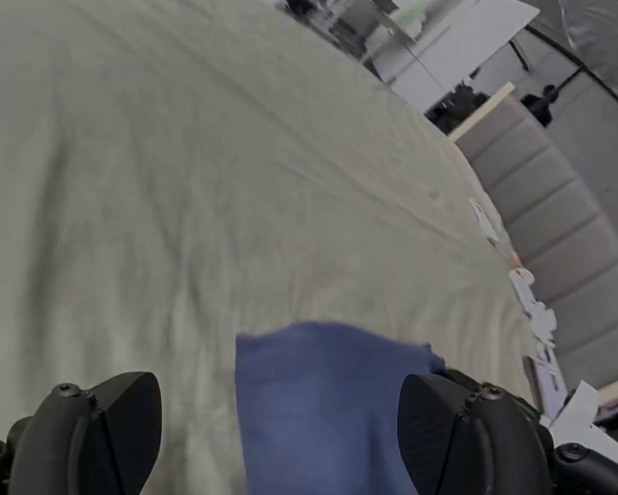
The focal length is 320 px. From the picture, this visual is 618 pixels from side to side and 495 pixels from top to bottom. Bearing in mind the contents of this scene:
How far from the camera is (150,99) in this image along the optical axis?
0.795ft

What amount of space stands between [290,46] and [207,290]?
1.997 feet

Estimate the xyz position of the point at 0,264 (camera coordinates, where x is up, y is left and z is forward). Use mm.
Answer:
(-11, 150, 111)

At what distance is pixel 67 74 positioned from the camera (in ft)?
0.626

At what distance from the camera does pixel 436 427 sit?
8.5cm

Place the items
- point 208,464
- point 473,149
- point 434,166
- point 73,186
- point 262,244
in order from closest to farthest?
point 208,464, point 73,186, point 262,244, point 434,166, point 473,149

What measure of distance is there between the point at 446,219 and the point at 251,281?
1.696 feet

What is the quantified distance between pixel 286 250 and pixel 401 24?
4098mm

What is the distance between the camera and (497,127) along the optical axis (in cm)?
112.6

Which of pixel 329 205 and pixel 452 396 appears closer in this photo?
pixel 452 396

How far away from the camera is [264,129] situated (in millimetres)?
337

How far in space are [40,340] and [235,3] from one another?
741 mm

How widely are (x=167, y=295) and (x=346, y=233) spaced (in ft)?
0.670

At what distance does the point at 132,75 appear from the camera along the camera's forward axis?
0.241 m

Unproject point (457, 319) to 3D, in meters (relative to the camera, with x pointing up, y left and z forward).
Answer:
(-0.101, -0.209, 0.423)

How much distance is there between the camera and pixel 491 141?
1.142m

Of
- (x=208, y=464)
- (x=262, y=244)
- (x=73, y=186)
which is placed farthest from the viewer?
(x=262, y=244)

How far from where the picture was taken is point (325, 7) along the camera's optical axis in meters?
3.643

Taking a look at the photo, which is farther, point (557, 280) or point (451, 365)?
point (557, 280)

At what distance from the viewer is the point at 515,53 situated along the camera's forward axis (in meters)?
6.748

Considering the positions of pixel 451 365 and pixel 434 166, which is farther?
pixel 434 166

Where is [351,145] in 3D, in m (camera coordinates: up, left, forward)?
(0.155, -0.066, 0.479)

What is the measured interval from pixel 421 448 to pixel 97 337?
0.148 meters
